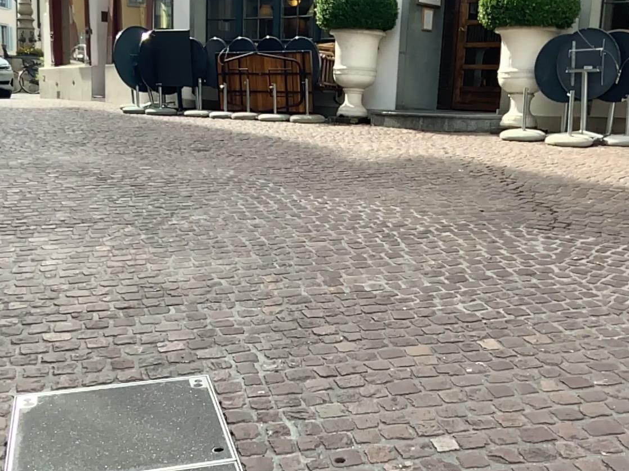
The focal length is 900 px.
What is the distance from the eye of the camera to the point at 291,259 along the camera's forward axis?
15.3ft

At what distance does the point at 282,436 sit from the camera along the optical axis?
2737mm

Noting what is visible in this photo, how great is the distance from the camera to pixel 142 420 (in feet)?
9.39

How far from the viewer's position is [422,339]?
3.55 meters

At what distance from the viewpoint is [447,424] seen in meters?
2.82

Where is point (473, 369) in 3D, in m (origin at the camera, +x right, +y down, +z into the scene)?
(0.58, 0.49, 3.26)

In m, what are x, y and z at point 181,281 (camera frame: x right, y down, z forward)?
(-0.64, 0.22, 4.31)

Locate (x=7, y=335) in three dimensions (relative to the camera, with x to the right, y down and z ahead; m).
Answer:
(-1.22, 0.40, 3.58)

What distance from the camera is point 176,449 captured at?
2667 mm

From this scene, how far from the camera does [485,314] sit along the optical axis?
3849 millimetres

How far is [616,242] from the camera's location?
4970 mm

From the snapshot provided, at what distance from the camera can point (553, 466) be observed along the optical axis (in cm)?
256
